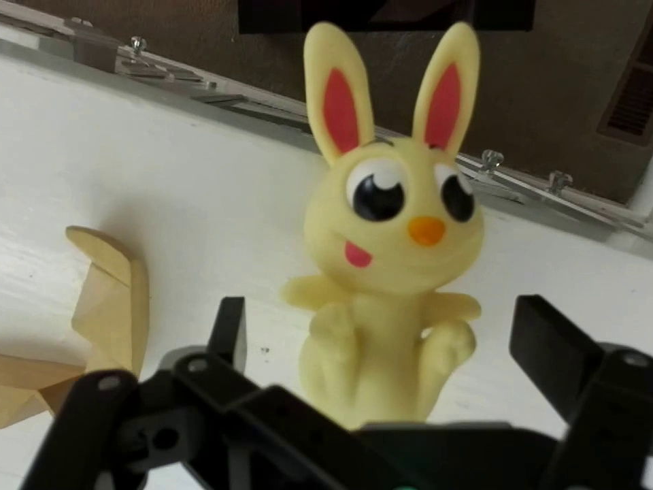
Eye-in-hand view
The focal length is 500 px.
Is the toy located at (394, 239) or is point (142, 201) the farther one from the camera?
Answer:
Point (142, 201).
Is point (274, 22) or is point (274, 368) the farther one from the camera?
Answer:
Point (274, 22).
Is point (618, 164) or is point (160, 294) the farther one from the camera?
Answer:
Point (618, 164).
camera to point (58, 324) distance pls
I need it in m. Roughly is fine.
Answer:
Around 0.20m.
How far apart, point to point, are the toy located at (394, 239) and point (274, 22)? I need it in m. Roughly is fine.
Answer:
Around 1.00m.
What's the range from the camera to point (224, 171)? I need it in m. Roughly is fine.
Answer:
Around 0.18m.
